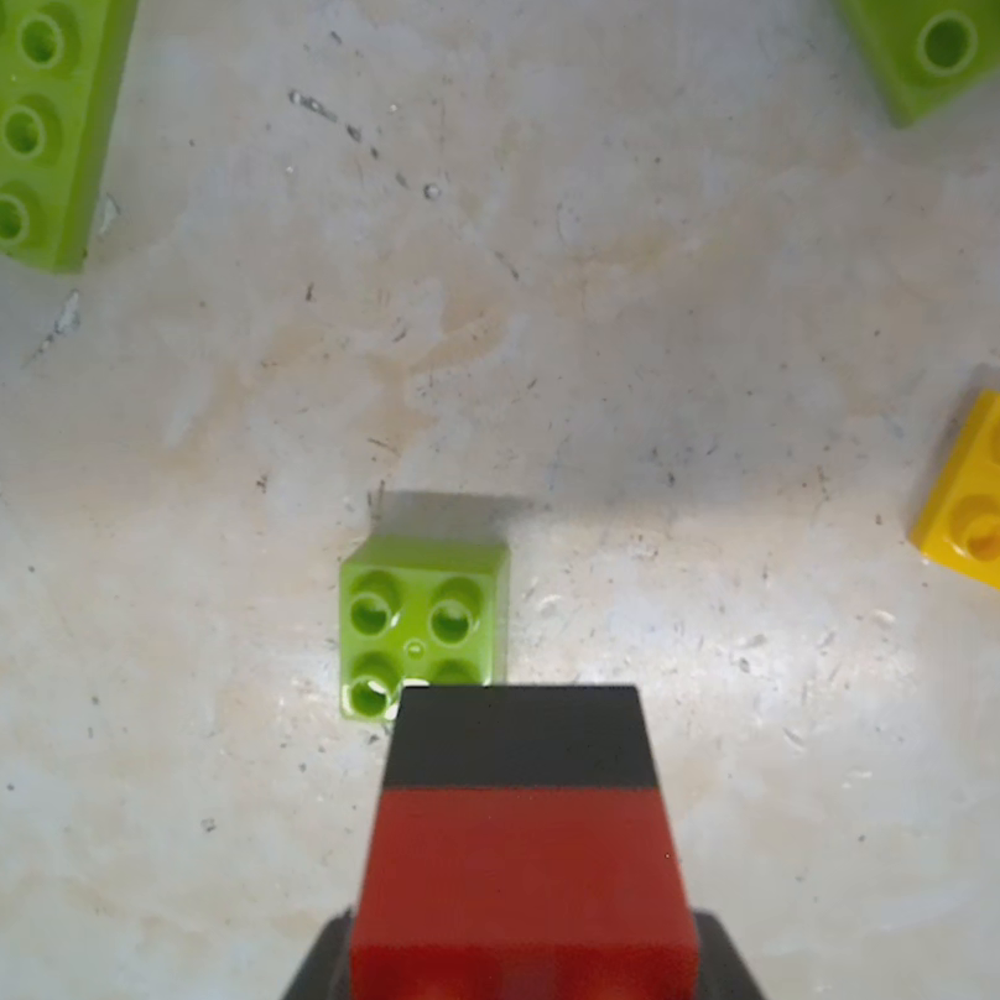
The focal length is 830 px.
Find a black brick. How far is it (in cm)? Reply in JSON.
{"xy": [517, 732], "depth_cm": 9.6}
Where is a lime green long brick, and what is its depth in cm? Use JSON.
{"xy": [34, 68], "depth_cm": 16.0}
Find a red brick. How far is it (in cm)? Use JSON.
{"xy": [517, 879], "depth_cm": 7.7}
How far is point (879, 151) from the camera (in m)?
0.156
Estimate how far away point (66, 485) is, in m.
0.191
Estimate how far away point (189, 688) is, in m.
0.197
